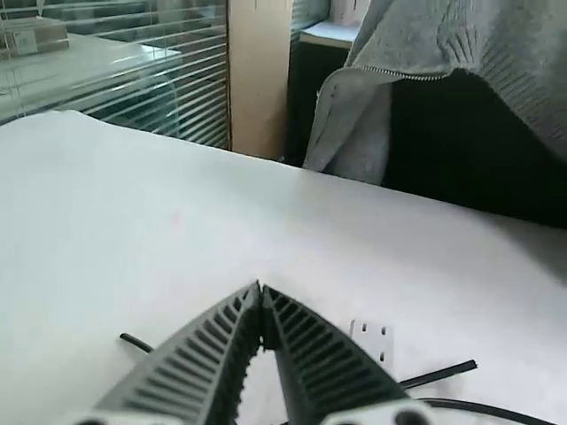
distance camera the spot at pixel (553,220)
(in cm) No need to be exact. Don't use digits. forty-four centimetres
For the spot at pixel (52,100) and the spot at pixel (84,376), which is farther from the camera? the spot at pixel (52,100)
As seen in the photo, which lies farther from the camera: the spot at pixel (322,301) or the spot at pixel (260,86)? the spot at pixel (260,86)
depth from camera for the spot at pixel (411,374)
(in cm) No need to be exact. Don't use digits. twenty-six centimetres
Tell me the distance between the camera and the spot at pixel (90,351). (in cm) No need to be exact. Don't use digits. twenty-five centimetres
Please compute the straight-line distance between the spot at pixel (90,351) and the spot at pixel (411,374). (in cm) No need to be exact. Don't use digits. twenty centimetres
